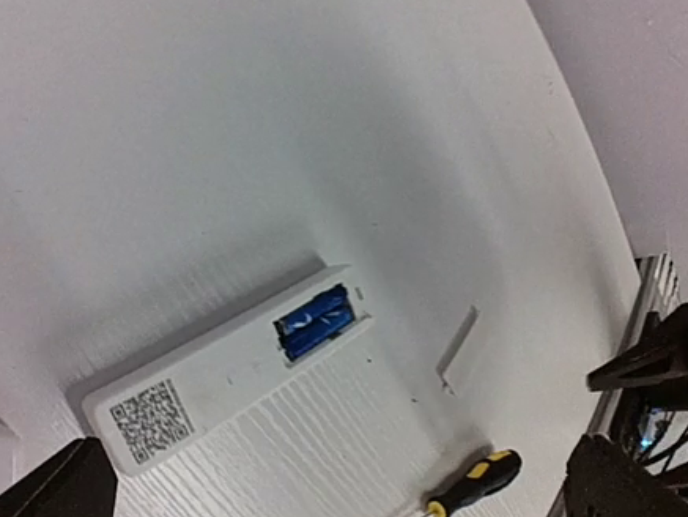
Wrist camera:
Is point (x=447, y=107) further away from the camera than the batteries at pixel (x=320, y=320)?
yes
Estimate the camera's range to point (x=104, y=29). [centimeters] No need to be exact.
That's 22 centimeters.
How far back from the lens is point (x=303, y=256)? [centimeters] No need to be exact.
Looks like 28 centimeters.
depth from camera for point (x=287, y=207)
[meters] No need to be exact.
Roughly 0.28 meters.
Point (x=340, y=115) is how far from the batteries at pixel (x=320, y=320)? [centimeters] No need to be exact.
About 13 centimeters.
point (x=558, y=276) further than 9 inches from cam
yes
